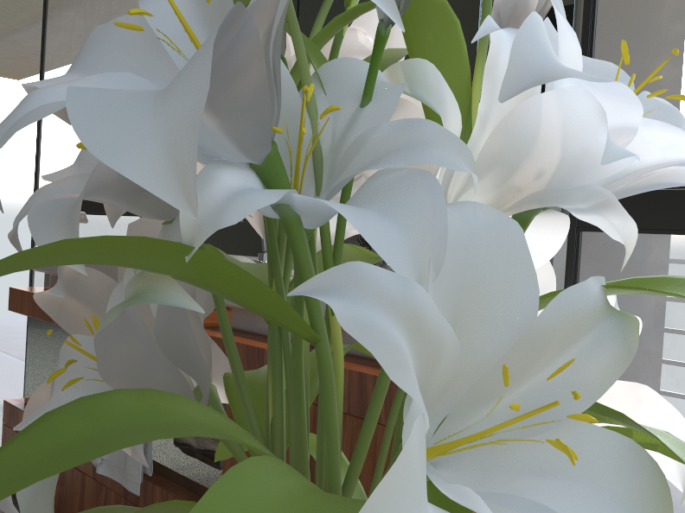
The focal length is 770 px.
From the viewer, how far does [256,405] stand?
55 centimetres

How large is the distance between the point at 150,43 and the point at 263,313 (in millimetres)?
149

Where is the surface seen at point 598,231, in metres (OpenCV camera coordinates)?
(0.52, -0.05, 1.59)

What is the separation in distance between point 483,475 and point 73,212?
9.2 inches

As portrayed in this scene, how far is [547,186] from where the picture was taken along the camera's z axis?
1.35 ft

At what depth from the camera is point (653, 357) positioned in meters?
5.45

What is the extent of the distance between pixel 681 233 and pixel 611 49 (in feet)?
15.4

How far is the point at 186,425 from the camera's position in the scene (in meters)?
0.34

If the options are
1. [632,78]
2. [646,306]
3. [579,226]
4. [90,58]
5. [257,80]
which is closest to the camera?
[257,80]

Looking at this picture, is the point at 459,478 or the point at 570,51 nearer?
the point at 459,478

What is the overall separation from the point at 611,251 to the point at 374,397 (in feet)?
18.7

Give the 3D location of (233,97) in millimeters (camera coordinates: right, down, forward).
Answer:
(-44, -65, 312)

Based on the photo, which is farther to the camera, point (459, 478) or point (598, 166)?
point (598, 166)

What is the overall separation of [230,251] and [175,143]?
2.26 meters

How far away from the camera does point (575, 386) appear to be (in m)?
0.36

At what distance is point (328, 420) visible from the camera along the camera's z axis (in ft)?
1.32

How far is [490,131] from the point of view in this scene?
1.36ft

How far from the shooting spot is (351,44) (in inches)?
21.8

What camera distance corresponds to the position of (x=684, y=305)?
11.1 feet

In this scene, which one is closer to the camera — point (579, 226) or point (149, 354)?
point (149, 354)

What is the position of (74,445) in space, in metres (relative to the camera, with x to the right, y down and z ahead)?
(-0.11, 0.08, 0.31)

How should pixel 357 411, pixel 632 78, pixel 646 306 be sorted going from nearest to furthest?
pixel 632 78
pixel 357 411
pixel 646 306

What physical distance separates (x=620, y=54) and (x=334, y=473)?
5869 millimetres
